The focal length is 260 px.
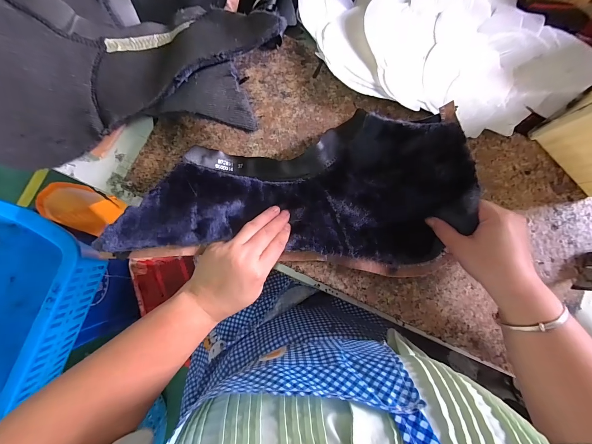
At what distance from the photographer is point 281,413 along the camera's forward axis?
187 millimetres

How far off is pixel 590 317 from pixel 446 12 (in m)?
0.484

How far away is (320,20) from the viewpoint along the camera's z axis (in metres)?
0.388

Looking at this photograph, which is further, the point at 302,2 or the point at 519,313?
the point at 302,2

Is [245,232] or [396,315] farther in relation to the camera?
[396,315]

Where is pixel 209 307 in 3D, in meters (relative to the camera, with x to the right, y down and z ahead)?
(-0.090, 0.089, 0.274)

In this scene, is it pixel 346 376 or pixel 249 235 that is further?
pixel 249 235

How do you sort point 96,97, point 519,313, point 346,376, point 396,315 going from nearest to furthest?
point 346,376 < point 519,313 < point 396,315 < point 96,97

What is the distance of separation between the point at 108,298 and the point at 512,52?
1.162 m

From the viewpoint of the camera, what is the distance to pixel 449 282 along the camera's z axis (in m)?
0.333

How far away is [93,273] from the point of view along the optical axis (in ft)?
1.900

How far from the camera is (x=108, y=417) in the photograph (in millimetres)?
223

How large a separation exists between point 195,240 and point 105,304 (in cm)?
81.0

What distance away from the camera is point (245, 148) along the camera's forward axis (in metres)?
0.357

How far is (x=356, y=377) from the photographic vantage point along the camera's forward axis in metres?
0.208

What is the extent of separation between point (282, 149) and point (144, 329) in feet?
0.857

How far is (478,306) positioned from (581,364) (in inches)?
3.96

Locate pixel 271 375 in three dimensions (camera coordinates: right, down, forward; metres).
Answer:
(-0.019, 0.120, 0.207)

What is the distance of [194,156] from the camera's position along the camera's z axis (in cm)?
30.4

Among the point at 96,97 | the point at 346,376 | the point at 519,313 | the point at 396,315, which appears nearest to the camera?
the point at 346,376

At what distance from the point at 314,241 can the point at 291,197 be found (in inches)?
2.38

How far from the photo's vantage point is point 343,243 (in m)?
0.316

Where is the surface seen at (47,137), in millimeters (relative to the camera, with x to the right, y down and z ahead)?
(-341, -116, 363)
